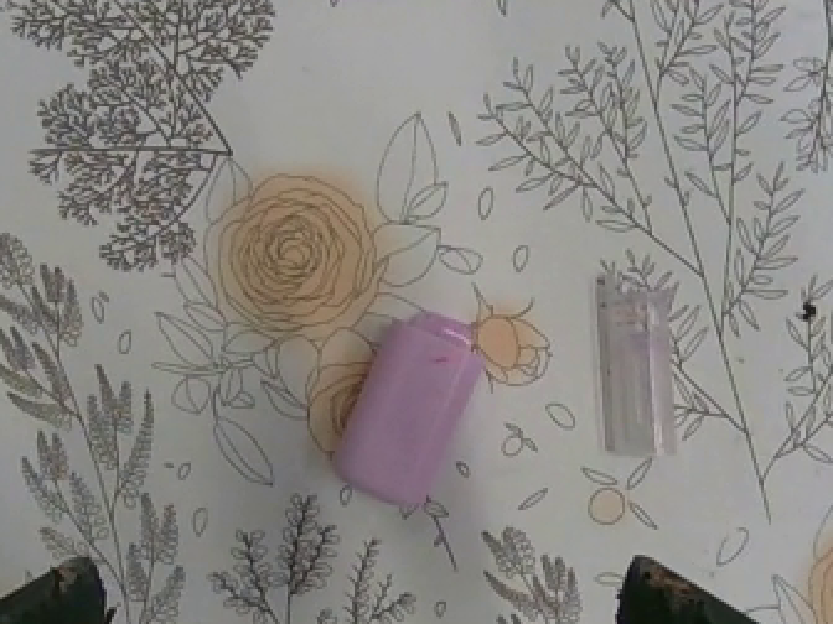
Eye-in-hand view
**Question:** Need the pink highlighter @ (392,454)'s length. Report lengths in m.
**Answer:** 0.044 m

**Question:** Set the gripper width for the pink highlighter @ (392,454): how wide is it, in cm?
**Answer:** 2.3 cm

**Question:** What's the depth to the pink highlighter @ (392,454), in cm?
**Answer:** 22.4 cm

